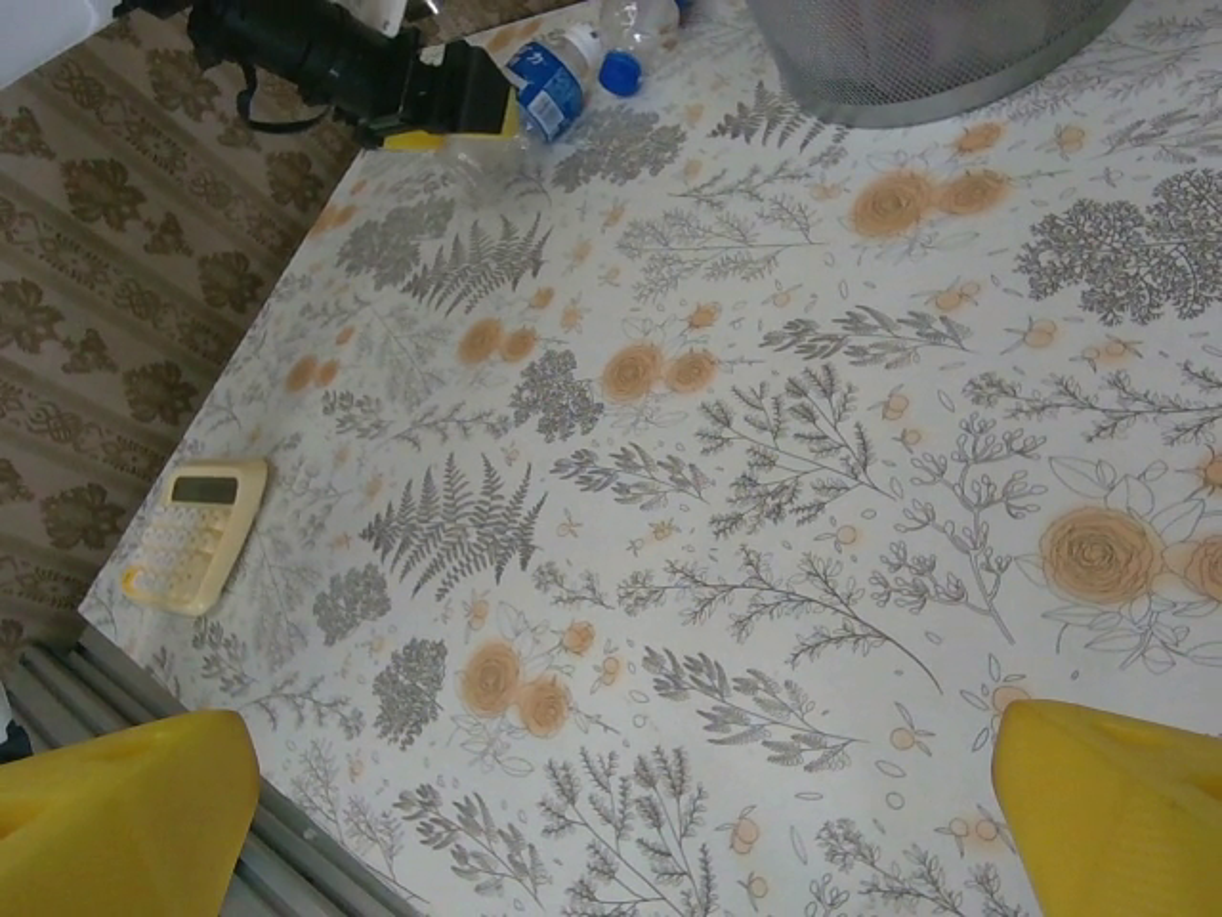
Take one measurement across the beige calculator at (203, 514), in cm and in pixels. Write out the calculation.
Actual span ~ 12.3 cm
Endpoints: (160, 608), (228, 463)
Apparent span = sqrt((228 - 160)**2 + (608 - 463)**2) = 160 px
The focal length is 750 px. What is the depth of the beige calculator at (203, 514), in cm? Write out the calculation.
Distance = focal length * actual span / apparent span = 750 * 12.3 / 160 = 57.7 cm
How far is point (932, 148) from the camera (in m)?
0.412
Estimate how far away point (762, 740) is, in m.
0.316
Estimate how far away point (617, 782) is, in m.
0.340
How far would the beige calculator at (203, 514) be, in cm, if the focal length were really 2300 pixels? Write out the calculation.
Distance = focal length * actual span / apparent span = 2300 * 12.3 / 160 = 176.8 cm
